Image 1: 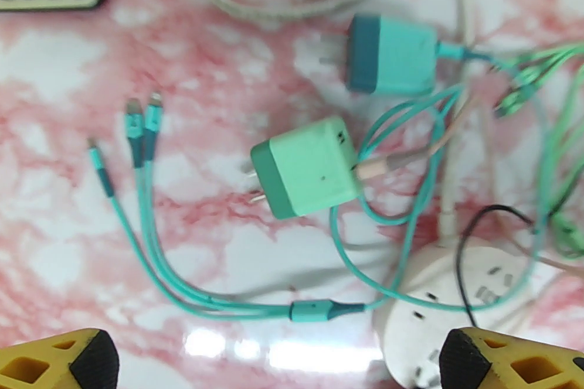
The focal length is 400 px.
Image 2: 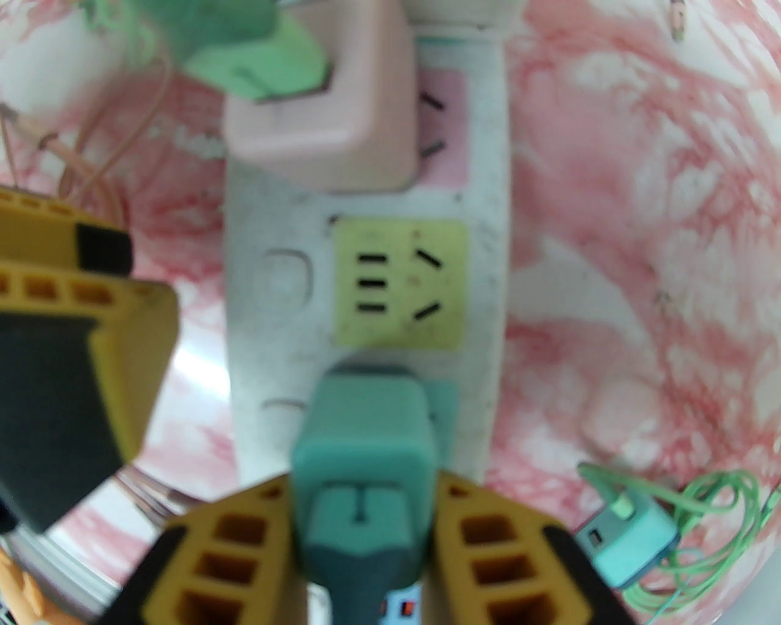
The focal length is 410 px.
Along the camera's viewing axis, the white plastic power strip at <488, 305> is 103 mm out.
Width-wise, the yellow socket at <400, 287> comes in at 34 mm.
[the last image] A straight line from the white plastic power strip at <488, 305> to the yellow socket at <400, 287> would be 24 mm long.
